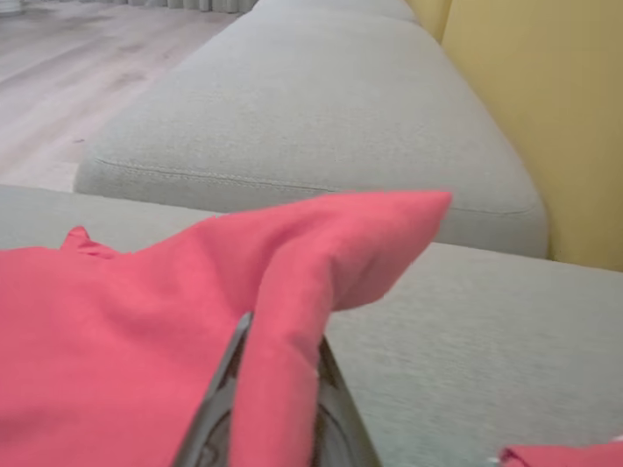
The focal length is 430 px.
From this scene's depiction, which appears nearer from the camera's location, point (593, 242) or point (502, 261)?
point (502, 261)

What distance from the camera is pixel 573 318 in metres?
0.27

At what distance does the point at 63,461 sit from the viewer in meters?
0.09

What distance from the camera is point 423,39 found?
109.8 centimetres

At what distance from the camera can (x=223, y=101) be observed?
0.57 meters

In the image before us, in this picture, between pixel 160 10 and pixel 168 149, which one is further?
pixel 160 10

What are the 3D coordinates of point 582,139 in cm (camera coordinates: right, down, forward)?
(29.7, -10.1, 51.5)

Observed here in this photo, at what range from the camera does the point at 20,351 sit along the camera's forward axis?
0.395 ft

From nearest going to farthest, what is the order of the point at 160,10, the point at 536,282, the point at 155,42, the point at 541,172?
the point at 536,282
the point at 541,172
the point at 155,42
the point at 160,10

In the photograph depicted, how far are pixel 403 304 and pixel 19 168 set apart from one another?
1.20 m

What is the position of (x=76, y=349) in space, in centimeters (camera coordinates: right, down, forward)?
(-6.8, 3.3, 11.7)

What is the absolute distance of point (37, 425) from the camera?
9.7 centimetres

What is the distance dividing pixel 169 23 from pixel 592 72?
9.292 feet

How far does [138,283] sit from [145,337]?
0.078 ft

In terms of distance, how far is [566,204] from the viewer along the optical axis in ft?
1.69

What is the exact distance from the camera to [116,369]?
0.11 meters

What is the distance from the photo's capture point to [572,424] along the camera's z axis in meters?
0.19

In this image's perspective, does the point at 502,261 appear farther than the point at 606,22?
No

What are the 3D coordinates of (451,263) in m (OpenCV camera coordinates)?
(0.097, 0.022, 0.311)

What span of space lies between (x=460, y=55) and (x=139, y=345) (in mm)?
1155

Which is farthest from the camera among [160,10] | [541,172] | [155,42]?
[160,10]

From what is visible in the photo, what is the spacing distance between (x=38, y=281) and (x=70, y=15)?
3379mm

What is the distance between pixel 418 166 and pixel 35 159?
110.0 cm
